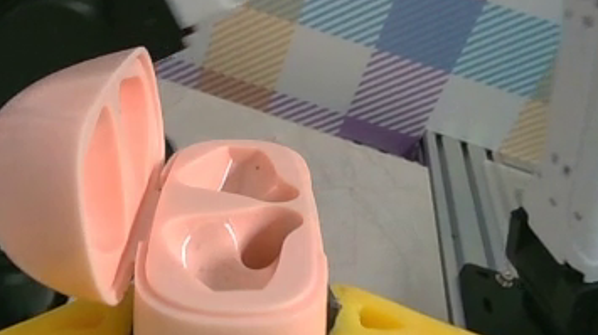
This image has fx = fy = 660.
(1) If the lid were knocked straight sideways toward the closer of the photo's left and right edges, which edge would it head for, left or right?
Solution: Left.
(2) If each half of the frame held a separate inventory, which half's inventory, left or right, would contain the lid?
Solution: Left.
